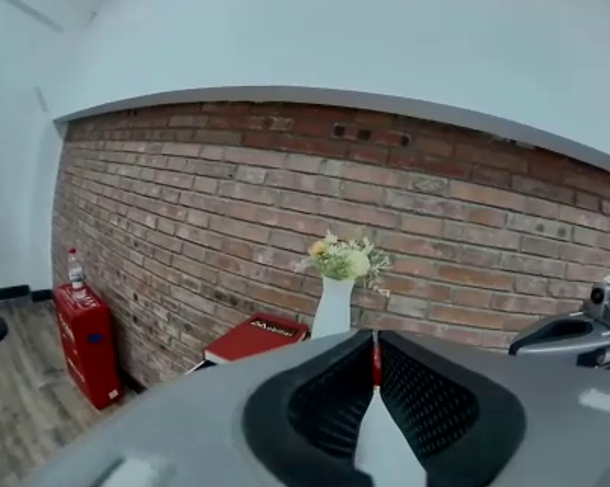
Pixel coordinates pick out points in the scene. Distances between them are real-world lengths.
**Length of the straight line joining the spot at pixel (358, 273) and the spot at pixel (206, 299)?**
About 59.2 centimetres apart.

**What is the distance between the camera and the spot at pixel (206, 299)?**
About 82.6 centimetres.

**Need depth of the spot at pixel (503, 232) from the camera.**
46.9 centimetres or so.

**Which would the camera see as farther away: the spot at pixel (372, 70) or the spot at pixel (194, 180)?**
The spot at pixel (194, 180) lies farther out.

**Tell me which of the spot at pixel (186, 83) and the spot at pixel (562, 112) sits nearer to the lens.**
The spot at pixel (562, 112), by the look of it.

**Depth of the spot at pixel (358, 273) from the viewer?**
It's 49.5 centimetres away.

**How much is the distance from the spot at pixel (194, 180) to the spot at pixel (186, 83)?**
Around 33.2 centimetres.

